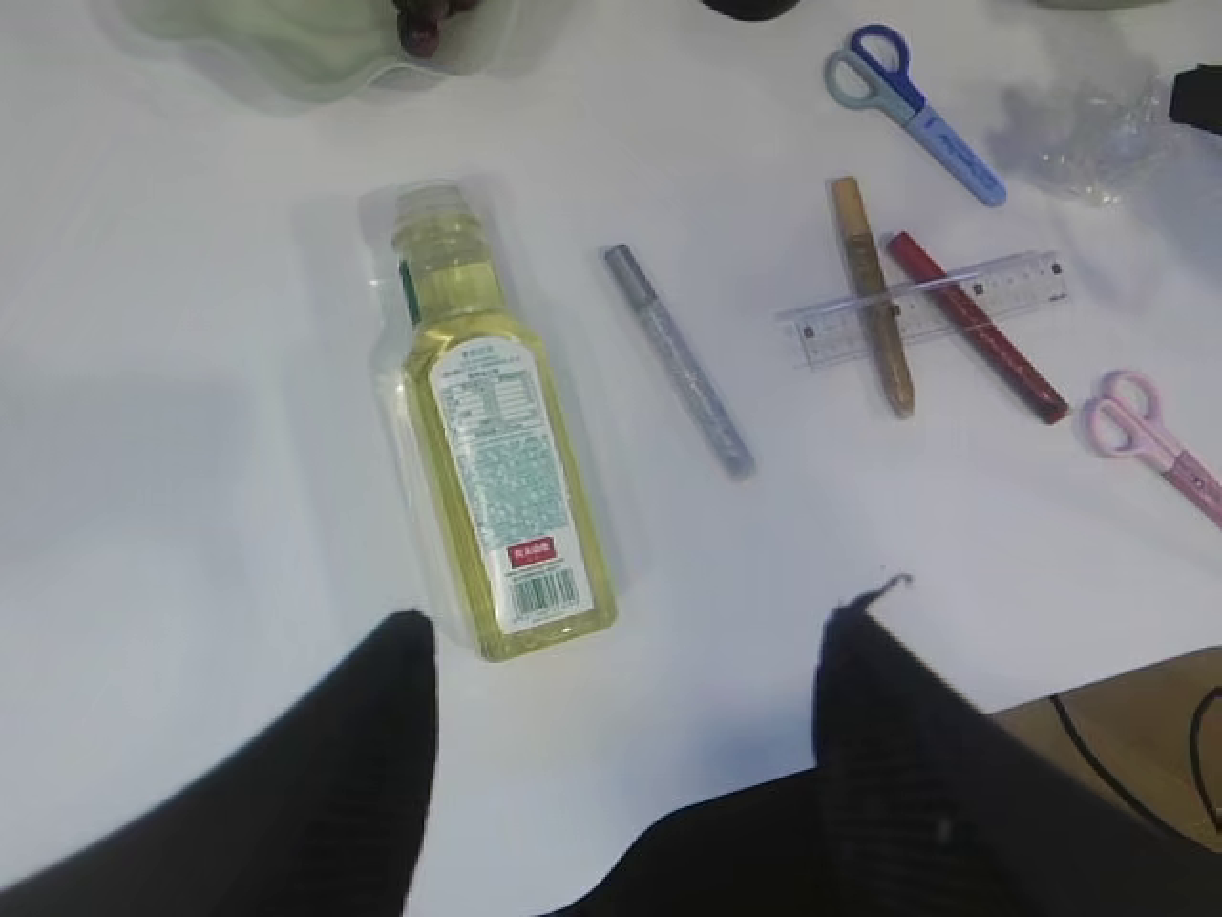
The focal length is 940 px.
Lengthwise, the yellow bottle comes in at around 20.1 cm.
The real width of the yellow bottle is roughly 5.9 cm.
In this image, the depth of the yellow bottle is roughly 37.4 cm.
